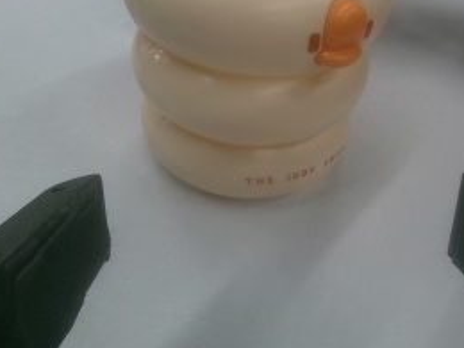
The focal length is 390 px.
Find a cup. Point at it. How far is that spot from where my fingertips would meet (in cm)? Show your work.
Where the fingertips would meet: pixel (274, 192), depth: about 11.4 cm
Cup: pixel (256, 68), depth: about 12.3 cm
Ahead = object depth - fingertip depth = 12.3 - 11.4 = 0.9 cm
Right of the fingertips: about -0.5 cm
Down from the fingertips: about -3.9 cm
Total distance = sqrt(ahead^2 + right^2 + down^2) = sqrt(0.9^2 + (-0.5)^2 + (-3.9)^2) = 4.0 cm
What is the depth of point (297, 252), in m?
0.16
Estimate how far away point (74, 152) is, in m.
0.20
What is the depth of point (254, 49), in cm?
11.7
